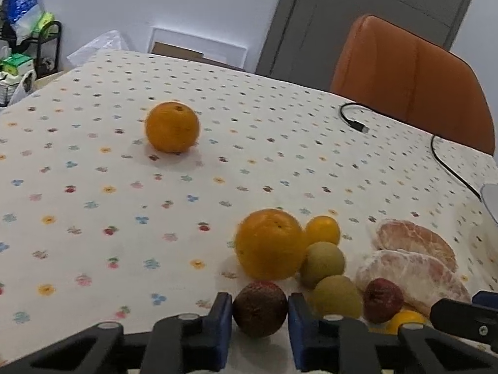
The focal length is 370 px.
Judging by the image, how wide do you think the dark brown round fruit near (261,302) is?
0.023 m
Not the pixel distance, the real one: how far is the dark brown round fruit near (261,302) from the orange near (171,122)?
0.166 m
Please report the distance between the lens and the dark brown round fruit near (261,302).
0.145 m
